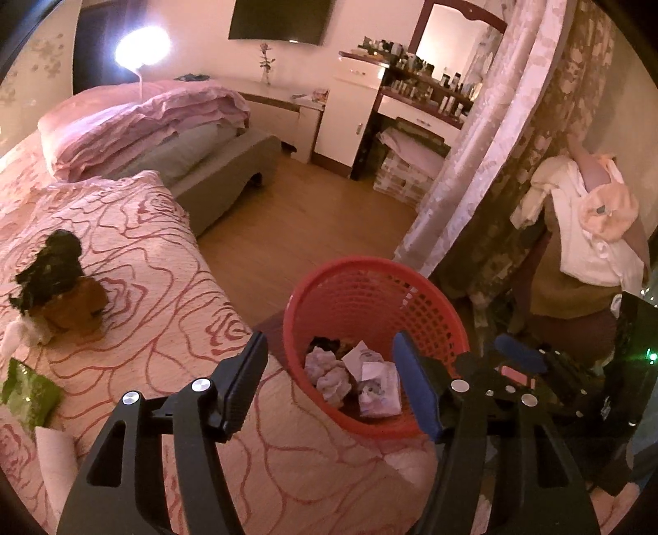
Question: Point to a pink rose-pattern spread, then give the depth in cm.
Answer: (x=156, y=264), 17.4 cm

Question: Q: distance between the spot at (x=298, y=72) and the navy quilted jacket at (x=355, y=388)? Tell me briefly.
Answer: This photo doesn't show any navy quilted jacket.

